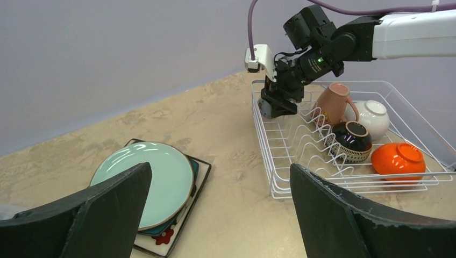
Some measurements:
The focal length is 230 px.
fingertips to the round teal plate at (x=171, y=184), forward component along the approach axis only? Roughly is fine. 15cm
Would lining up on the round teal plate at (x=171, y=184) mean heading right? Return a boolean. False
